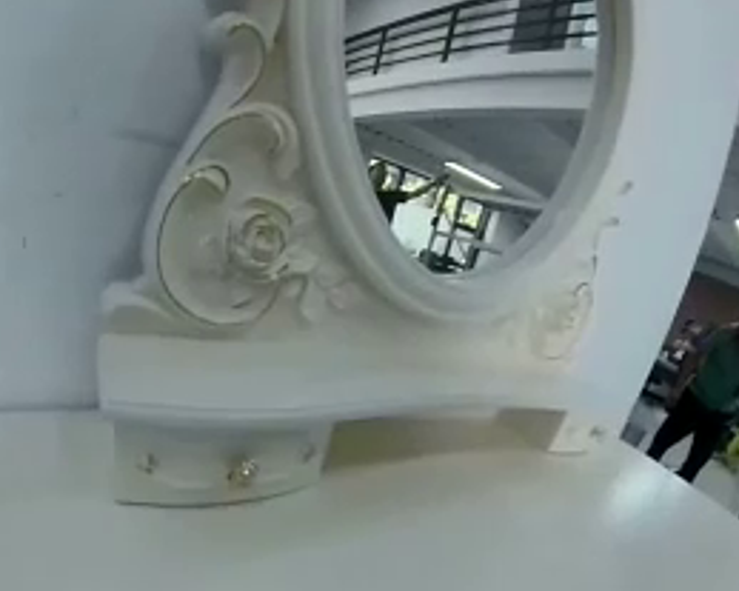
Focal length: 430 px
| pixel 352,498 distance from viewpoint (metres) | 0.372 |
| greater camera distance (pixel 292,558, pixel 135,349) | pixel 135,349 |
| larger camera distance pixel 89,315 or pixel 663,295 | pixel 663,295 |
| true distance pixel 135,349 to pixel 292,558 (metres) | 0.210 |
